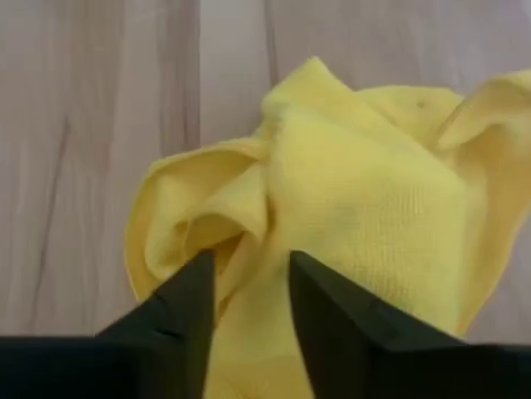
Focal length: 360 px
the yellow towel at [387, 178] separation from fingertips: 51 millimetres
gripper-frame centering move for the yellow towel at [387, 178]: right by 43 millimetres, then up by 21 millimetres
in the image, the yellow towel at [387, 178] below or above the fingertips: above
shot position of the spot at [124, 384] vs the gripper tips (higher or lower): lower
